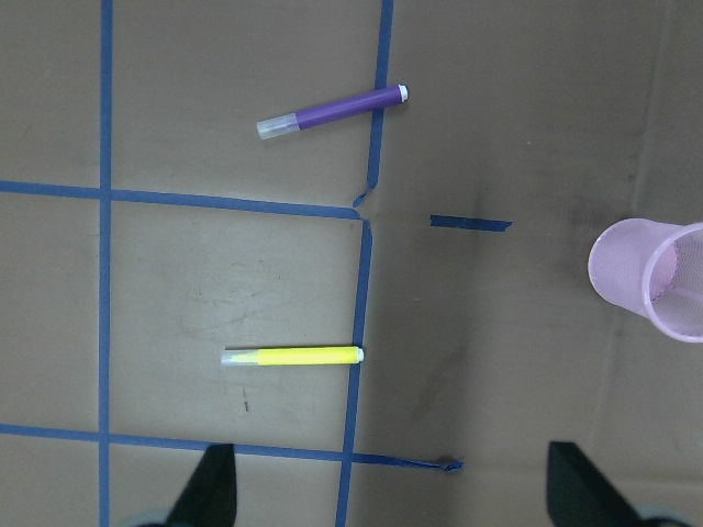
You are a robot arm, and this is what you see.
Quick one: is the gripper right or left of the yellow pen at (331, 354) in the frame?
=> Right
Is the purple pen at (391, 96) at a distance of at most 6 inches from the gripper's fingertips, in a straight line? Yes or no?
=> No
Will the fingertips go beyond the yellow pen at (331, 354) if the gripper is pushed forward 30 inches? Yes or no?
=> Yes
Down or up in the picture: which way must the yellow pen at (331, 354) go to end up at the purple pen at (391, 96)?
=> Up
